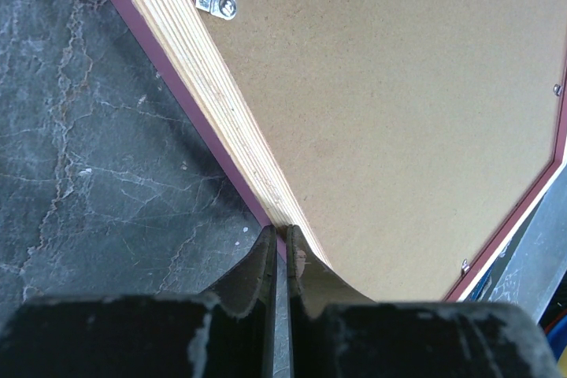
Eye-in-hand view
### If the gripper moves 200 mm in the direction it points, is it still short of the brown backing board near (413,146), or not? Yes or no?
no

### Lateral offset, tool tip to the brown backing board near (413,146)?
right: 3.2 in

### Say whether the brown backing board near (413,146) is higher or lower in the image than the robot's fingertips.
higher

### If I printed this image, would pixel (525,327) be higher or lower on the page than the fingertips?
lower

